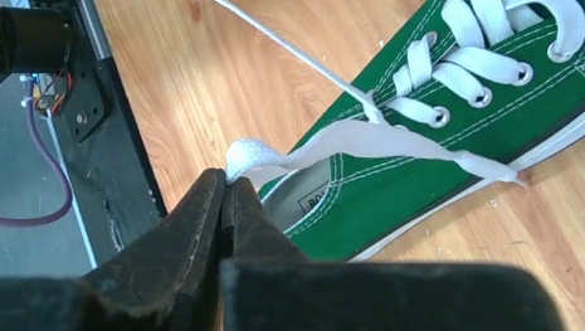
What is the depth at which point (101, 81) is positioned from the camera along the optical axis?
0.485 m

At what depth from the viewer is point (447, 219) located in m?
0.296

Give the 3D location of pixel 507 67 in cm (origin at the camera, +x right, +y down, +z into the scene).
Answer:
(8.4, -3.9, 21.7)

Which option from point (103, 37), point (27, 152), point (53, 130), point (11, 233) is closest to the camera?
point (103, 37)

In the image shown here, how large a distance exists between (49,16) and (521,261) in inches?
17.45

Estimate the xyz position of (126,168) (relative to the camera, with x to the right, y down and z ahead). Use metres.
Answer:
(-0.150, 0.002, 0.479)

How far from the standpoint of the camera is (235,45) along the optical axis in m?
0.378

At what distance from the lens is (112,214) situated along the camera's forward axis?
1.639 feet

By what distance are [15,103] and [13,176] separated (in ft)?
0.302

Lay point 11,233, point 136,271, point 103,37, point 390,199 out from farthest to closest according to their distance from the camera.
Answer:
point 11,233, point 103,37, point 390,199, point 136,271

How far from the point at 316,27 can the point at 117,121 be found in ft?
0.760

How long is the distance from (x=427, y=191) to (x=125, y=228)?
0.317m

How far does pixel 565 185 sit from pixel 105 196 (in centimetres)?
39.1

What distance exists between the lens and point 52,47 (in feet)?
1.594

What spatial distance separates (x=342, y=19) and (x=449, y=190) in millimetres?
123

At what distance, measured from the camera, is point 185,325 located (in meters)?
0.067

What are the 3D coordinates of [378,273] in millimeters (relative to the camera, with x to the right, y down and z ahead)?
(5, 7, 35)

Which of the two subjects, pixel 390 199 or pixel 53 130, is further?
pixel 53 130

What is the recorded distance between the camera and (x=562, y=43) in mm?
210

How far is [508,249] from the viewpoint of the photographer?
27.8cm

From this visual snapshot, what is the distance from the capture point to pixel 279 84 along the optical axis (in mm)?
357

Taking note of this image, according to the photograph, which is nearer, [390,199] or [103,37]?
[390,199]

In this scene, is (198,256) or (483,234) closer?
(198,256)
